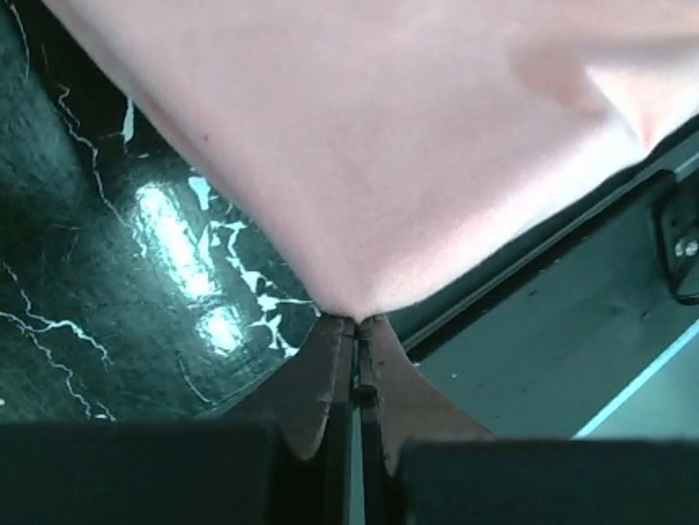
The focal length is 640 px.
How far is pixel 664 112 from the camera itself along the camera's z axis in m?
0.215

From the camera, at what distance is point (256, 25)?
0.200 m

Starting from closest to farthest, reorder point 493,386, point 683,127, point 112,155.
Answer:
point 112,155 → point 493,386 → point 683,127

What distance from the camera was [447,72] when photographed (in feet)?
0.693

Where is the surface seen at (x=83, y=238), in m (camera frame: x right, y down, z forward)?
(-0.098, -0.009, 0.235)

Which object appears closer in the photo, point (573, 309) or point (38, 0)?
point (38, 0)

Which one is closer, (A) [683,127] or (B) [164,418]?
(B) [164,418]

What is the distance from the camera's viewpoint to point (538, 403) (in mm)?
379

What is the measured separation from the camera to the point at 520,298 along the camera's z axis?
1.166 feet

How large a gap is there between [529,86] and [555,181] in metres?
0.044

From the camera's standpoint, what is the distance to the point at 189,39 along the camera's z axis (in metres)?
0.186

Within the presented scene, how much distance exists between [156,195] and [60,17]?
0.230 ft

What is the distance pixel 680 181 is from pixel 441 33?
0.863ft

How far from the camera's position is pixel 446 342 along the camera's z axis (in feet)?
1.099

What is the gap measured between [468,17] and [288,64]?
2.93 inches

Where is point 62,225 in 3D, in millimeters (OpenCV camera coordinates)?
(-103, -14, 230)

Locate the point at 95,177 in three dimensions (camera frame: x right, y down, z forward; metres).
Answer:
(-0.093, -0.031, 0.232)

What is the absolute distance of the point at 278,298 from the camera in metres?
0.281

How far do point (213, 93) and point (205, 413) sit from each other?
151 millimetres

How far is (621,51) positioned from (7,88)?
213mm

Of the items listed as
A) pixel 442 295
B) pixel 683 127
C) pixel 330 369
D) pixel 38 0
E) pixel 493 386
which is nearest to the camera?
pixel 330 369

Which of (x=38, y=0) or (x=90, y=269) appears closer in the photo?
(x=38, y=0)

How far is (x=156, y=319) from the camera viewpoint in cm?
25.5
